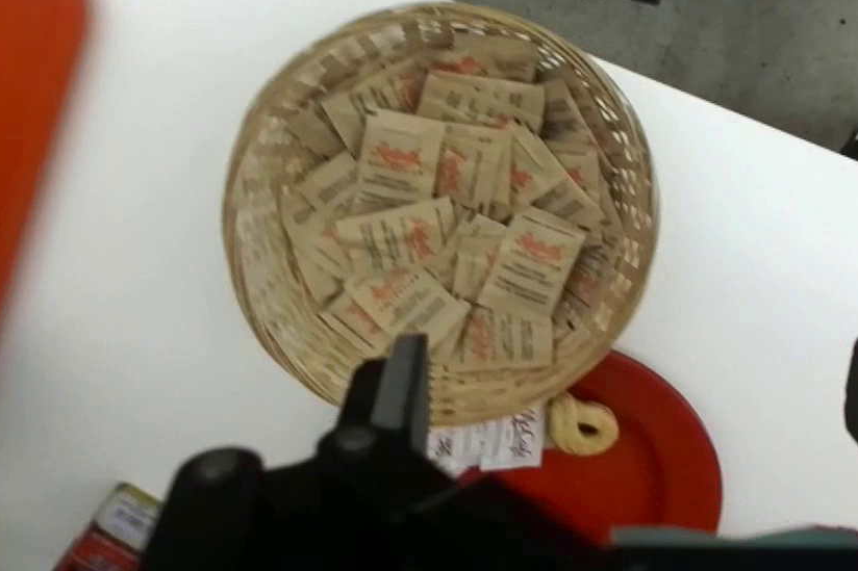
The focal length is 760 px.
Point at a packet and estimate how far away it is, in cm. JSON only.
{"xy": [543, 240], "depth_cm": 42.7}
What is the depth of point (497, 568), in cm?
8.4
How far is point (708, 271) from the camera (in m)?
0.472
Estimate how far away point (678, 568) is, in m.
0.090
